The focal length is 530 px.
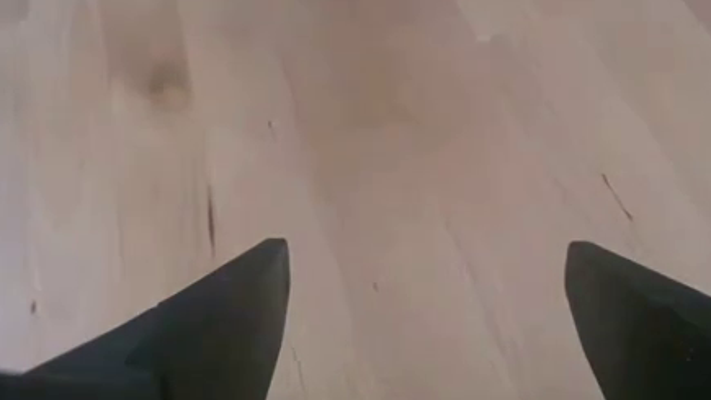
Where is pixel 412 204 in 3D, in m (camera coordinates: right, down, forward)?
(0.025, 0.002, 0.227)

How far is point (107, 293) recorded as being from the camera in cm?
24.5

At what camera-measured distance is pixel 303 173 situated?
24.6 centimetres

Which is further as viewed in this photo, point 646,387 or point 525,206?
point 525,206

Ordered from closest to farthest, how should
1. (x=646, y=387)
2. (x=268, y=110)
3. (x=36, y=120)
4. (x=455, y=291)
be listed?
(x=646, y=387), (x=455, y=291), (x=268, y=110), (x=36, y=120)

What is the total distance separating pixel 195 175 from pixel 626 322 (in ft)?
0.710

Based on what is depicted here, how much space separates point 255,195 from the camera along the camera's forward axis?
0.248 m

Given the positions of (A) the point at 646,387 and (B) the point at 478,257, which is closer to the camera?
(A) the point at 646,387

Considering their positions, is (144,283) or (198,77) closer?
(144,283)

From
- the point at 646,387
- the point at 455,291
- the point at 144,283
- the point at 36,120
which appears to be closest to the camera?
the point at 646,387

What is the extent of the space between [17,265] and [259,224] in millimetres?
122

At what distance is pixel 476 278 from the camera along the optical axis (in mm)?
207

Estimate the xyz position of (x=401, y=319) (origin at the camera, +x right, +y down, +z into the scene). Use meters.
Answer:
(0.018, 0.047, 0.208)

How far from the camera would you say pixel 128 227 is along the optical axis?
0.841ft

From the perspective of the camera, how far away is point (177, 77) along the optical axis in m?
0.289

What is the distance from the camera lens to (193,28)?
30.1cm

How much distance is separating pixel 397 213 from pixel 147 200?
122mm

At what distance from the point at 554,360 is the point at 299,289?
10.3 centimetres

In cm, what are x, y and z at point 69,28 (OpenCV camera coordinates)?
(-17.2, -10.4, 32.7)

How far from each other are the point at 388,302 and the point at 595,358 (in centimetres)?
12.3

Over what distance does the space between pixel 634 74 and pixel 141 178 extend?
237mm

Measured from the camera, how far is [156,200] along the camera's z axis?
259mm

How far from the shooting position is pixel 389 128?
0.245 metres
